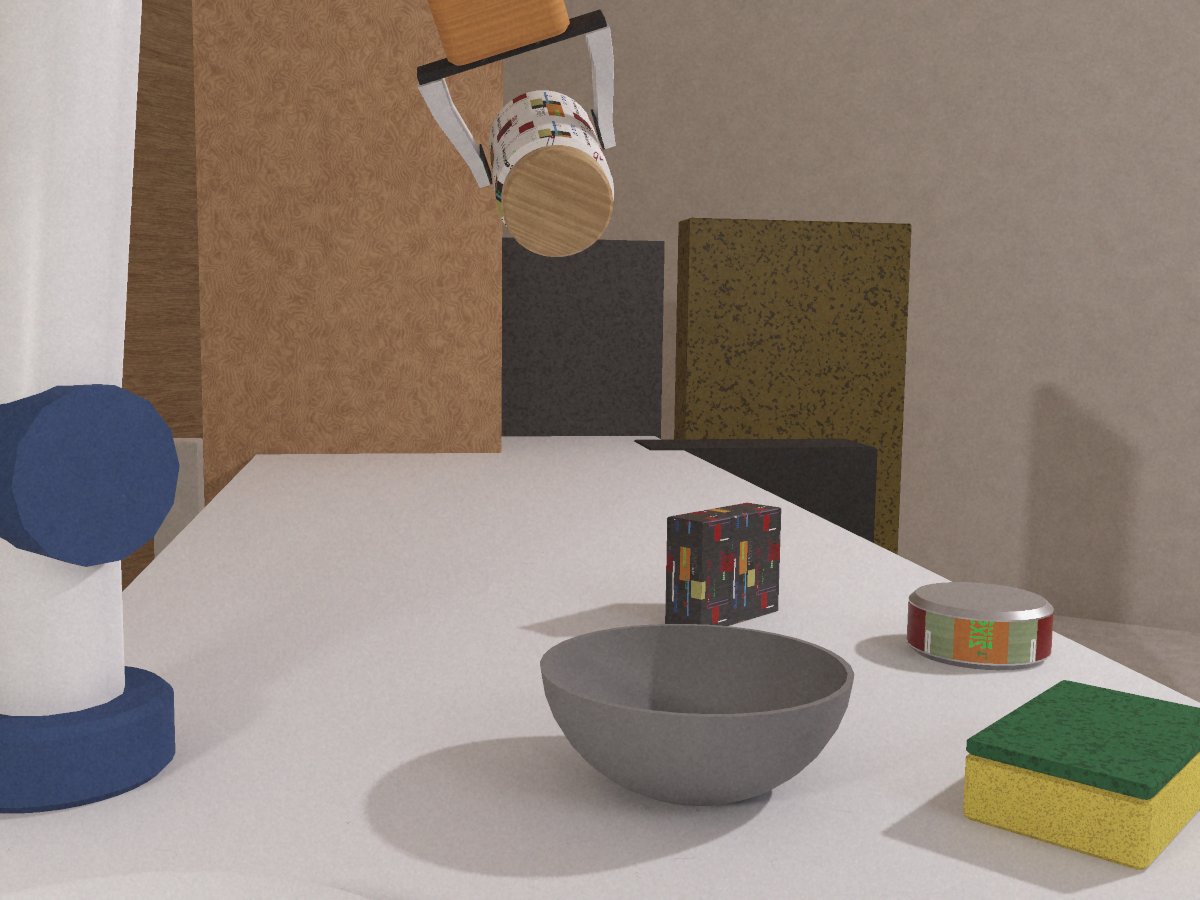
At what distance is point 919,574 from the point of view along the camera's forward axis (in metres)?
0.953

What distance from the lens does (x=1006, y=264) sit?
3.742 metres

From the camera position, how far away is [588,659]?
1.853ft

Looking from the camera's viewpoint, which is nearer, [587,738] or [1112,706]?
[587,738]

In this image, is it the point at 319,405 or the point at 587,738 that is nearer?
the point at 587,738

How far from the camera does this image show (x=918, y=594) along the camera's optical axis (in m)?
0.732

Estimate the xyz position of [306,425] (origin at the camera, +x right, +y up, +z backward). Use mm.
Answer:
(-416, 35, -1684)

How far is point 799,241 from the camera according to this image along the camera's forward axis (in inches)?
118.63

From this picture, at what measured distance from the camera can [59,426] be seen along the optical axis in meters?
0.472

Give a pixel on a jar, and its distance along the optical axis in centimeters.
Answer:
(550, 174), 72.0 centimeters

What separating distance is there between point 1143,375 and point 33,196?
3.625 meters

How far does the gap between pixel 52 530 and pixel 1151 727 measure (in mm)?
459

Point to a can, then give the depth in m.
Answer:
[980, 625], 0.691 m

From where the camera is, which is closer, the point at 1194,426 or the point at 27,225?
the point at 27,225

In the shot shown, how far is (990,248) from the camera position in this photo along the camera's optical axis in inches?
148.07

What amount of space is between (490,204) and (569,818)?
131.4 centimetres

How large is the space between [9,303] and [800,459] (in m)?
1.458

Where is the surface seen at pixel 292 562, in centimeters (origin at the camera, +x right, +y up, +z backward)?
(-25.0, -9.1, -96.6)

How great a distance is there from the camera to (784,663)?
0.566 m
